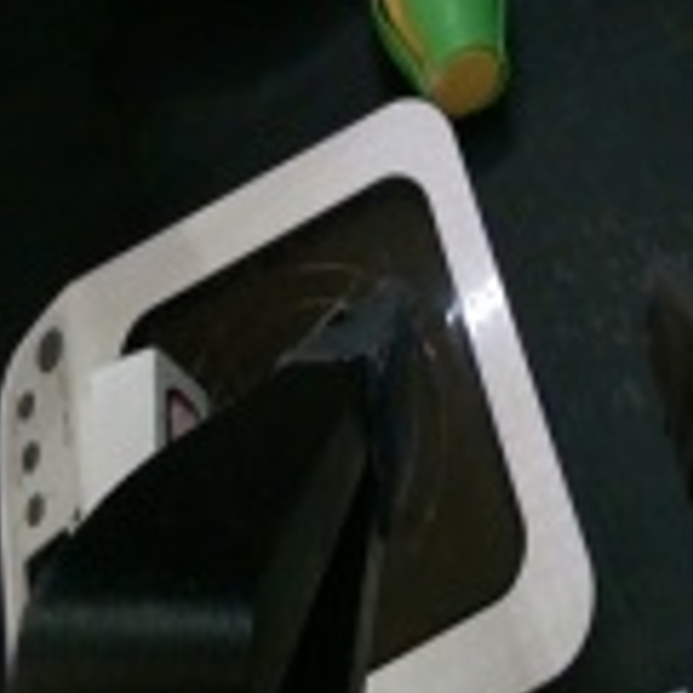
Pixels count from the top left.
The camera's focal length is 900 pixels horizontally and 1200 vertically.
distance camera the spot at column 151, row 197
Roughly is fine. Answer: About 388 millimeters
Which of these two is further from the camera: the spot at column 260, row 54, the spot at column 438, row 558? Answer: The spot at column 260, row 54
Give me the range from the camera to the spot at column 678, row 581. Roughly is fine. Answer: About 275 millimeters
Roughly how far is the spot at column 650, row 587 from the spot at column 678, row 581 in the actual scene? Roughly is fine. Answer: About 9 millimeters
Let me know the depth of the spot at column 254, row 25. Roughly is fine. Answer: About 399 millimeters
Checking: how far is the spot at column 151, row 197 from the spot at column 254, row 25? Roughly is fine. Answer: About 72 millimeters
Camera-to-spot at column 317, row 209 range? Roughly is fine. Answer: About 319 millimeters
